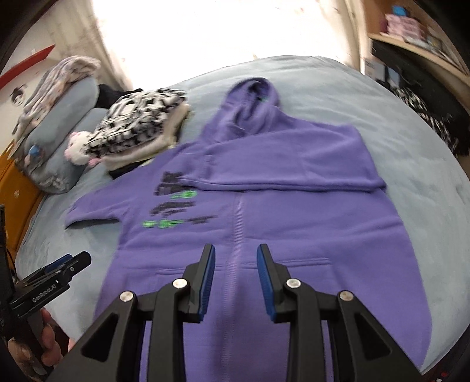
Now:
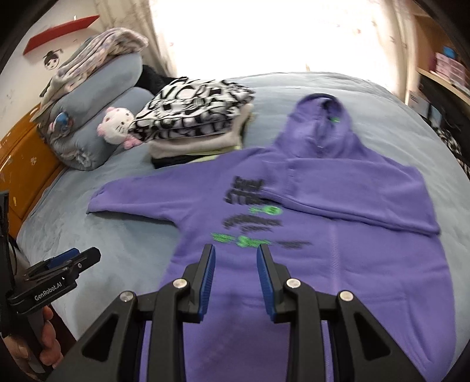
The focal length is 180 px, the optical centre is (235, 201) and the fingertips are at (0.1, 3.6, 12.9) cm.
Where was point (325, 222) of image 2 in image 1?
[233, 195]
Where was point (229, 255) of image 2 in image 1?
[152, 236]
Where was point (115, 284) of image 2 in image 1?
[85, 278]
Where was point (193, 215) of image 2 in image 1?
[130, 210]
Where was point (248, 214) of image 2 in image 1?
[170, 201]
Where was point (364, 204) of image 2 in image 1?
[279, 172]
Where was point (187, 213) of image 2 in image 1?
[127, 209]
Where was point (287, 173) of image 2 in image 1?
[204, 159]
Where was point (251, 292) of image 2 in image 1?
[165, 263]
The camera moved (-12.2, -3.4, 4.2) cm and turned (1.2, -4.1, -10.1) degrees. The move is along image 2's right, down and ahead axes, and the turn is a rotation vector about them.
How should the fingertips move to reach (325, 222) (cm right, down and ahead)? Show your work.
Match in image 1: (233, 195)
Lens distortion: too large to triangulate
Depth by eye: about 25.6 cm
Right of the camera: about 14.1 cm
Down from the camera: about 3.3 cm
Offset = (right, down, depth) - fingertips = (14.1, 3.3, 25.6) - (0.1, 3.6, 12.9) = (14.0, -0.3, 12.7) cm
Would the fingertips close on that exact spot? no
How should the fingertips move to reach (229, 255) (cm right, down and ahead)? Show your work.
Match in image 1: (152, 236)
Lens distortion: too large to triangulate
Depth by eye: about 24.8 cm
Right of the camera: about -0.8 cm
Down from the camera: about 7.7 cm
Offset = (right, down, depth) - fingertips = (-0.8, 7.7, 24.8) - (0.1, 3.6, 12.9) = (-0.9, 4.1, 11.9) cm
Would the fingertips close on that exact spot? no
